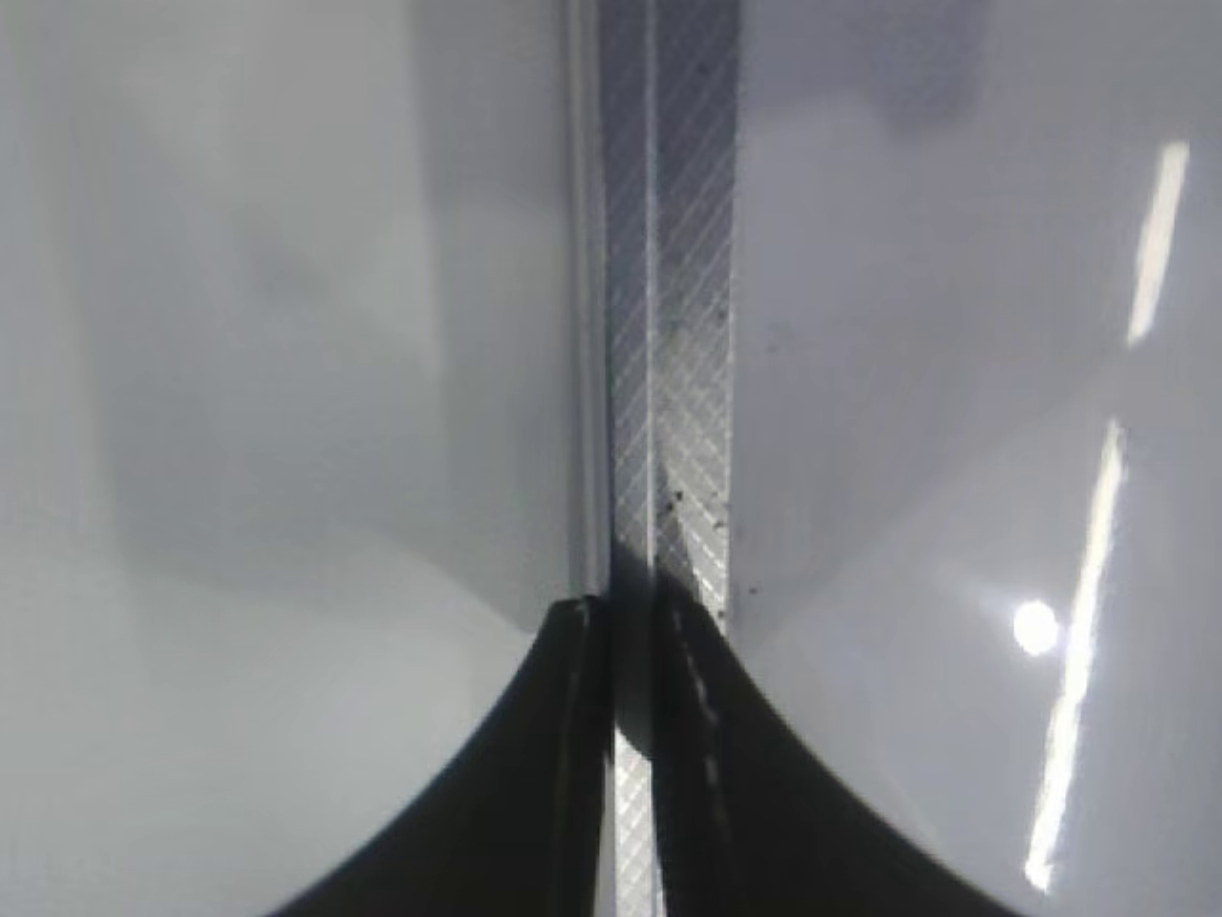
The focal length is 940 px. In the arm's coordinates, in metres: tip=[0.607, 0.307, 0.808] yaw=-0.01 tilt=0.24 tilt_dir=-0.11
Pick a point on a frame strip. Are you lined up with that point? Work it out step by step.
Frame strip: pixel (669, 383)
Spot straight below the gripper: (598, 599)
Offset right in the picture ≈ 0.005 m
Offset up in the picture ≈ 0.039 m
Picture right, in the arm's axes = (cos(yaw), sin(yaw)) = (cos(-0.01), sin(-0.01)) = (1.000, -0.010)
Picture up, in the arm's axes = (-sin(yaw), cos(yaw)) = (0.010, 1.000)
Move = offset right × picture right + offset up × picture up = 0.005 × (1.000, -0.010) + 0.039 × (0.010, 1.000) = (0.005, 0.039) m
Target = tip + move = (0.607, 0.307) + (0.005, 0.039) = (0.612, 0.346) m
Distance to move = √(0.005² + 0.039²) = 0.039 m
Lined up (within 0.02 m)? 0.039 ≥ 0.02, so no
